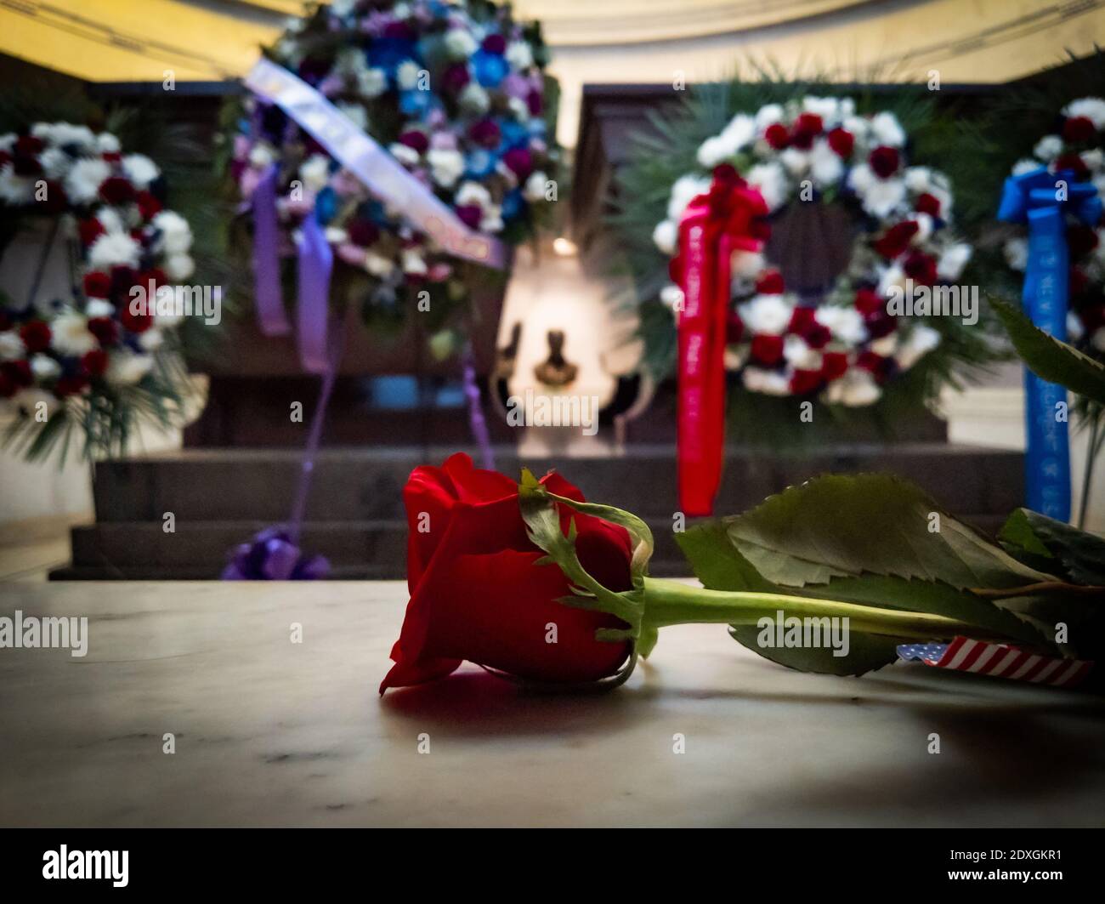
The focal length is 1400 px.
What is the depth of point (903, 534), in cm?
125.2
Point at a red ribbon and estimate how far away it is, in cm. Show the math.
Position in the image: (707, 325)
Endpoints: (691, 514), (724, 166)
Size in pixels = √((724 - 691)² + (514 - 166)²) = 350 px
Actual size ≈ 62.8 cm
Distance = focal length × actual size / size in pixels = 1400 × 62.8 / 350 = 251.2 cm
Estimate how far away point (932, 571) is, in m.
1.25
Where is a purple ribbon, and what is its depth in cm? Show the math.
Position in the image: (266, 258)
Endpoints: (269, 168), (271, 334)
Size in pixels = √((271 - 269)² + (334 - 168)²) = 166 px
Actual size ≈ 32.5 cm
Distance = focal length × actual size / size in pixels = 1400 × 32.5 / 166 = 274.1 cm
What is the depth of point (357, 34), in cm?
276.0
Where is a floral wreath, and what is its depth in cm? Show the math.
Position in the image: (873, 271)
Endpoints: (811, 96), (844, 403)
Size in pixels = √((844 - 811)² + (403 - 96)²) = 309 px
Actual size ≈ 58.2 cm
Distance = focal length × actual size / size in pixels = 1400 × 58.2 / 309 = 263.7 cm
